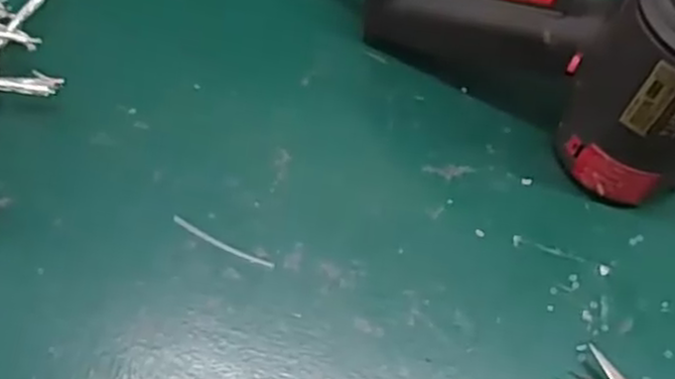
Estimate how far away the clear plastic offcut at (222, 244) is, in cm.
34.6
